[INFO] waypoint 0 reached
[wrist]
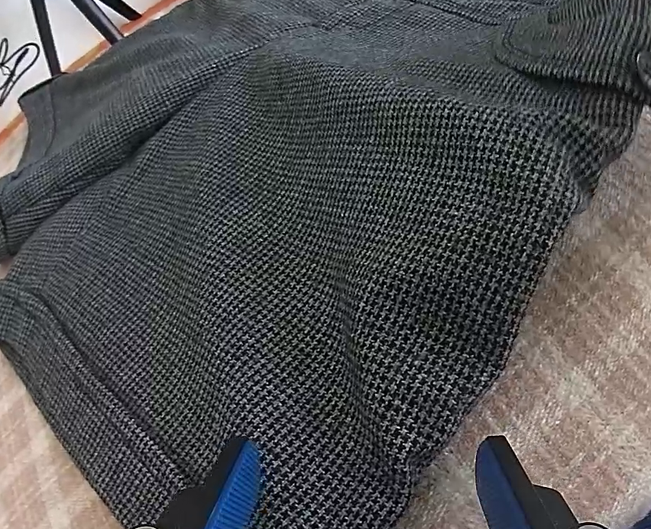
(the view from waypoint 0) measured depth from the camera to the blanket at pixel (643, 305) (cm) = 12.9
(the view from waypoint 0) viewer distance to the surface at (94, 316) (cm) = 19.3
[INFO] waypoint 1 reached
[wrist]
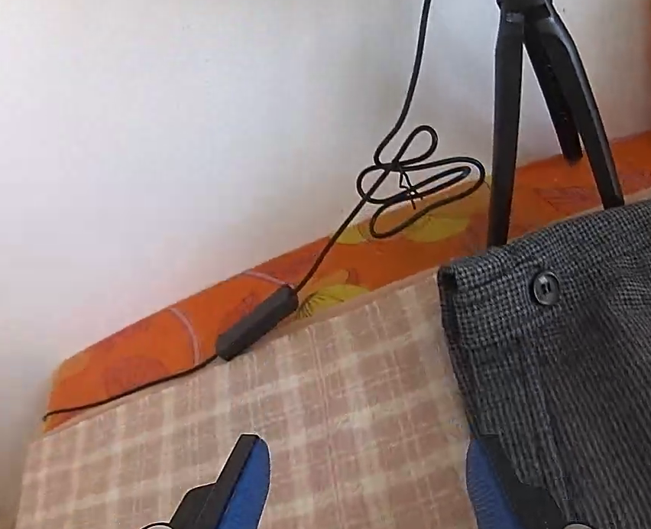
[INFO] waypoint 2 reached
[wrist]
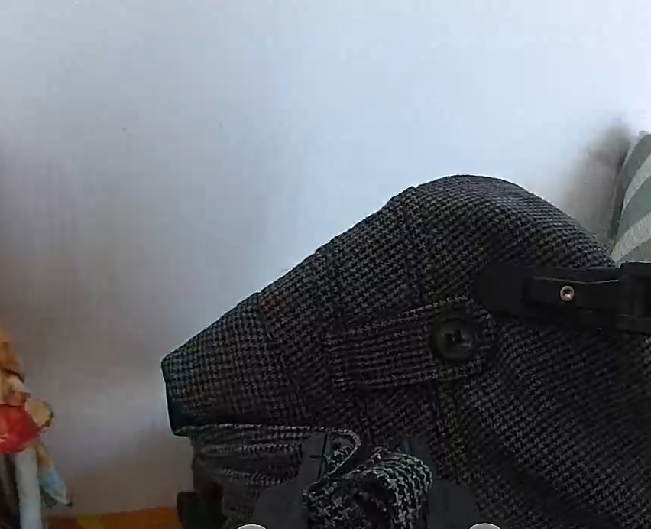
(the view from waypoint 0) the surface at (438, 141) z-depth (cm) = 13.5
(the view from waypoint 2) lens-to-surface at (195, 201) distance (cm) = 28.4
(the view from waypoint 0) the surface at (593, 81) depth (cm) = 12.2
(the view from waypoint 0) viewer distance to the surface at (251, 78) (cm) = 23.1
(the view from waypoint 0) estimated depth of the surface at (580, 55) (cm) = 12.6
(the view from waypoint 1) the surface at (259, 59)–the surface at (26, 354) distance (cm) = 37.5
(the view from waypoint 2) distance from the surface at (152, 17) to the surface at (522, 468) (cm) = 27.9
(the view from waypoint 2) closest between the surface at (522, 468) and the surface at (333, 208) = surface at (522, 468)
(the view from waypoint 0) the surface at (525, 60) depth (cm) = 14.5
